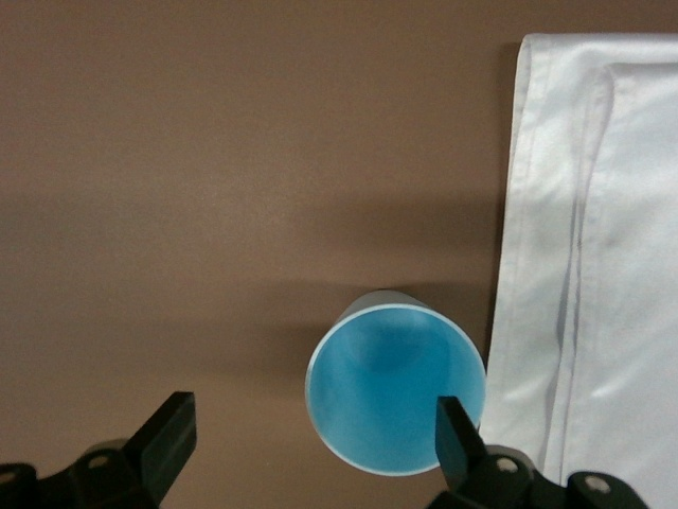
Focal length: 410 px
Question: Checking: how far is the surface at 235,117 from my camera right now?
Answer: About 0.244 m.

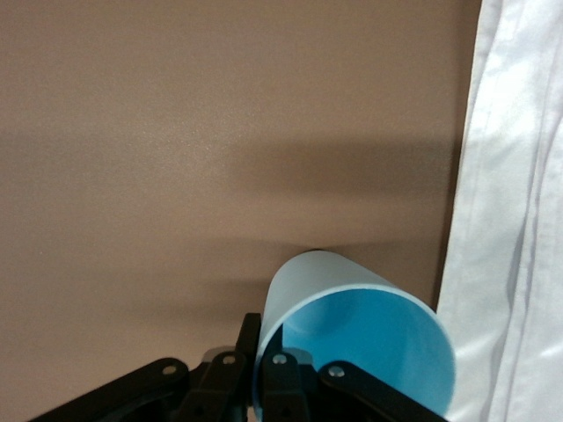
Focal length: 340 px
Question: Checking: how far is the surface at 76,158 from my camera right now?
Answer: About 0.195 m.

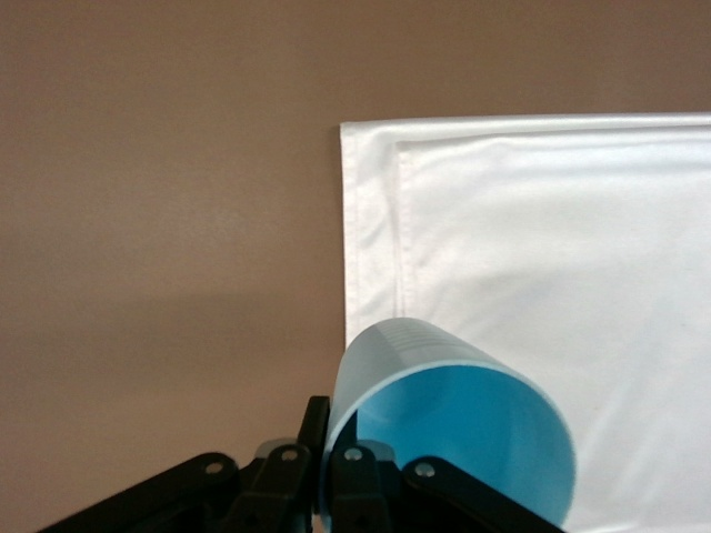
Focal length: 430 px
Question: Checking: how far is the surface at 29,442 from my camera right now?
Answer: About 0.361 m.

